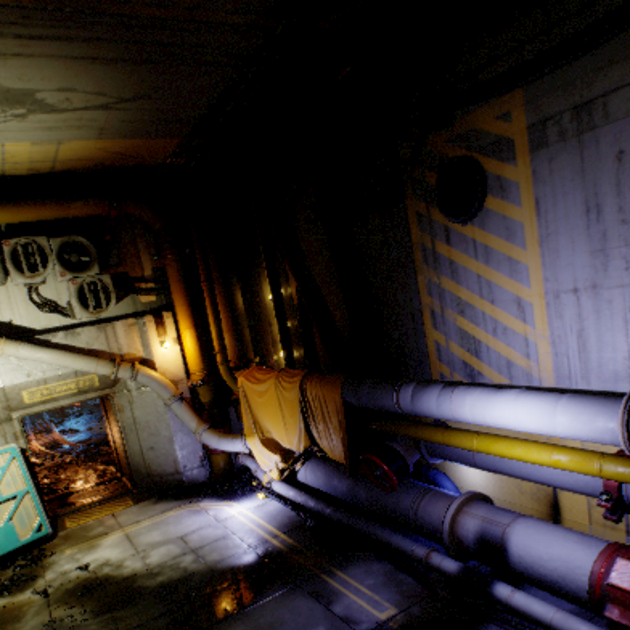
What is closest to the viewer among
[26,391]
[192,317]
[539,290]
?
[539,290]

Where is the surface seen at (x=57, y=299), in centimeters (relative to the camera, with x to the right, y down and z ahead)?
(-546, -27, 1080)

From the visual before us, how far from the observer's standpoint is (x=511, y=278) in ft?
21.8

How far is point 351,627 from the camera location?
218 inches

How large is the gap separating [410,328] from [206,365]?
5329 mm

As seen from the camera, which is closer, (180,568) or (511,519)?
(511,519)

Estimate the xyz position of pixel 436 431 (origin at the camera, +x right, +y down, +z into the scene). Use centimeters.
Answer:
(158, 156, 666)

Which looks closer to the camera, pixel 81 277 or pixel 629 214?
pixel 629 214

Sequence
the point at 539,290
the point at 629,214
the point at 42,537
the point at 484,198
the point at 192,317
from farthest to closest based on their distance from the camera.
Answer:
the point at 192,317 → the point at 42,537 → the point at 484,198 → the point at 539,290 → the point at 629,214

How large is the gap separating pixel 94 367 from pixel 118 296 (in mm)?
1797

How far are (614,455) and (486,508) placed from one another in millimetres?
1969

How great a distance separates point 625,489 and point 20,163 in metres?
10.7

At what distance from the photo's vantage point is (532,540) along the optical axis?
5514mm

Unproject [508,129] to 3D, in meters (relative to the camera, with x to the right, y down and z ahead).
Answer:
(2.23, -2.09, 6.43)

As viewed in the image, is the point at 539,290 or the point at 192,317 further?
the point at 192,317

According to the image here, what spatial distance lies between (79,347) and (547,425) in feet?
30.1

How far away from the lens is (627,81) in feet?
17.4

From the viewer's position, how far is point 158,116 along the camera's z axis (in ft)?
29.5

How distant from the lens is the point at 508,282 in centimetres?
670

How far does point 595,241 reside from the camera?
574 centimetres

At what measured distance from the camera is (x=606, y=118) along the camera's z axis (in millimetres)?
5508

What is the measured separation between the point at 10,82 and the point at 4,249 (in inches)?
160

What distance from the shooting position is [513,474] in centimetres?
616
